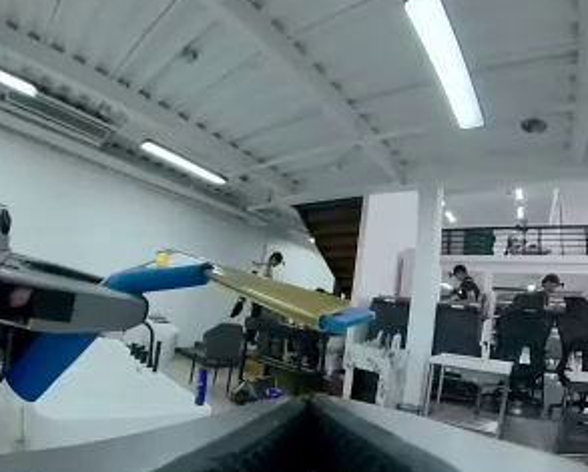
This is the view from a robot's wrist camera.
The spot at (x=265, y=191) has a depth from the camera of 17.1 ft.
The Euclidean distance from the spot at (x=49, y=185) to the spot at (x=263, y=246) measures 13.2 ft.
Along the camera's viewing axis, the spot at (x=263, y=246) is 20.7 ft out.
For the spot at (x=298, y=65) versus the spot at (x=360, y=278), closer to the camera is the spot at (x=298, y=65).
